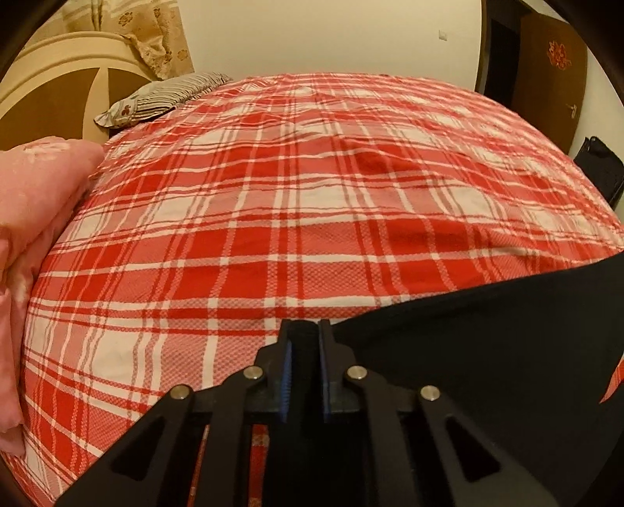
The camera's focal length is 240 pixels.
- If I'm looking through this camera, how far away is the spot at 178,392? Reply in plain English.
- The camera sees the spot at 178,392 at a depth of 6.3 cm.
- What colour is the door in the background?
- Dark brown
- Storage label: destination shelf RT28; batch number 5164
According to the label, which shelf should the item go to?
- Shelf RT28
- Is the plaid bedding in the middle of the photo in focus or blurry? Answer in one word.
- Focus
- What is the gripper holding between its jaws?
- A piece of black fabric
- For the log: distance between the striped pillow at pixel 164,98 and the spot at 230,177? Reply in plain English.
- The striped pillow at pixel 164,98 and the spot at 230,177 sit about 67.4 cm from each other.
- Where along the depth axis is the striped pillow at pixel 164,98, counting from the camera? Reply in plain English.
- The distance from the camera to the striped pillow at pixel 164,98 is 54.7 cm.
